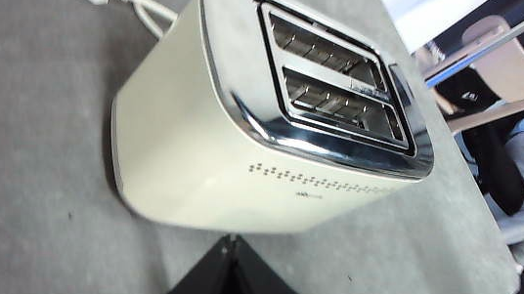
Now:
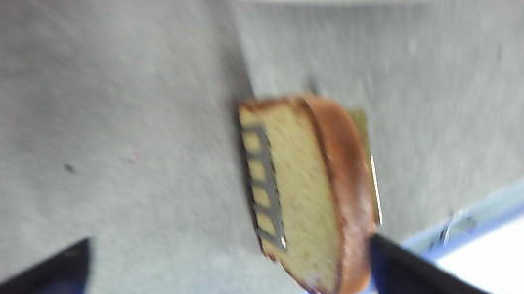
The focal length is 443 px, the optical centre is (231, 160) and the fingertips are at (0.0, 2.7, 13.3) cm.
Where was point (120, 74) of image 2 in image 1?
[64, 284]
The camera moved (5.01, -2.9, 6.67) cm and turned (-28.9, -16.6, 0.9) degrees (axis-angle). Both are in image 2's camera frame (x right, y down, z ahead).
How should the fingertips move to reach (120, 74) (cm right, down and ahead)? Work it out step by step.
Same point in image 1: (64, 284)
Lens distortion: small
With the camera's turn undone = (64, 284) rotated by (28.9, 16.6, -0.9) degrees = (203, 55)
Disparity in x = 203 - 120 = 83 px
Pixels from centre = 203 - 231 = -28 px
Depth = (focal length · move right - pixels from centre · move ahead) / disparity = (443 · 5.01 - (-28) · 6.67) / 83 = (2219.43 - (-186.76)) / 83 = 2406.19 / 83 = 29.0 cm
Right of the camera = (x - centre x) · depth / focal length = (120 - 231) · 29.0 / 443 = -7.3 cm
Down from the camera = (y - centre y) · depth / focal length = (74 - 160) · 29.0 / 443 = -5.6 cm
Offset = (right, down, depth) - fingertips = (-7.3, -5.6, 29.0) - (0.0, 2.7, 13.3) = (-7.3, -8.3, 15.7) cm
Is that point where the fingertips would close? no
